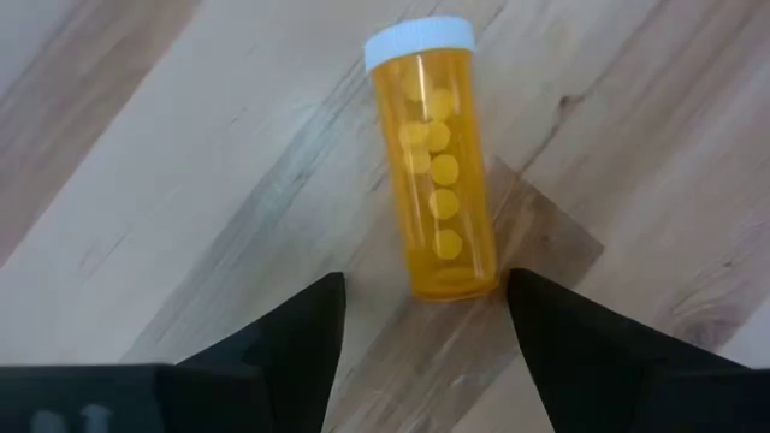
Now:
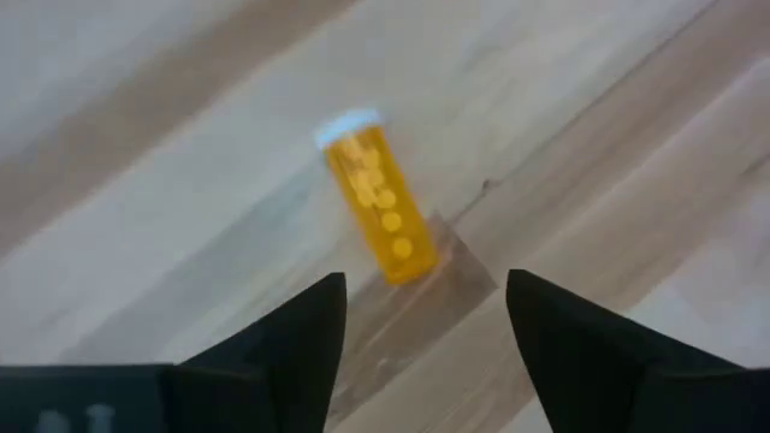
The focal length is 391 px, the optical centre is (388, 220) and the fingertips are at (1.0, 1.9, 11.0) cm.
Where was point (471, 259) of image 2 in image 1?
[558, 215]
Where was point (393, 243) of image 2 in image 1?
[437, 235]
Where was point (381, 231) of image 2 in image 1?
[425, 212]
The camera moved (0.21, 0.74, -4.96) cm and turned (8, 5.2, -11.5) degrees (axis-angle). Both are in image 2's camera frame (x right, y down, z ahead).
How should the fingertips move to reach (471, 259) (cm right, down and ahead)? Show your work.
Match in image 1: (558, 215)
Lens distortion: small
Corrected for the turn = (558, 215) rotated by (-8, -5.2, 11.5) degrees = (512, 299)
Parallax in x = 512 - 471 = 41 px
Pixels from centre = 512 - 388 = 124 px
Depth = (focal length · move right - pixels from centre · move ahead) / parallax = (391 · 0.21 - 124 · (-4.96)) / 41 = (82.11 - (-615.04)) / 41 = 697.15 / 41 = 17.0 cm
Right of the camera = (x - centre x) · depth / focal length = (471 - 388) · 17.0 / 391 = 3.6 cm
Down from the camera = (y - centre y) · depth / focal length = (259 - 220) · 17.0 / 391 = 1.7 cm
Offset = (right, down, depth) - fingertips = (3.6, 1.7, 17.0) - (1.0, 1.9, 11.0) = (2.6, -0.2, 6.0) cm
Would the fingertips close on that exact spot? no
